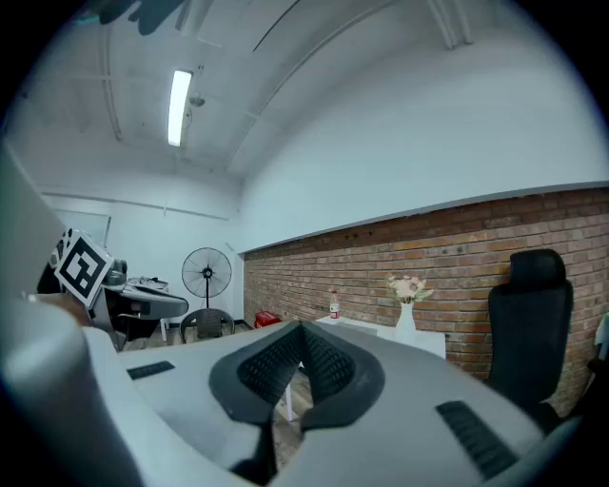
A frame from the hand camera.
### Am I right that the table at (x=423, y=340) is closer to the camera than pixel (x=435, y=259), or not?
A) No
B) Yes
B) Yes

### Am I right that pixel (x=307, y=334) is closer to the camera than pixel (x=284, y=263), or not?
A) Yes
B) No
A) Yes

### Am I right that pixel (x=225, y=232) is closer to the camera than pixel (x=339, y=170), or not?
A) No
B) Yes
A) No

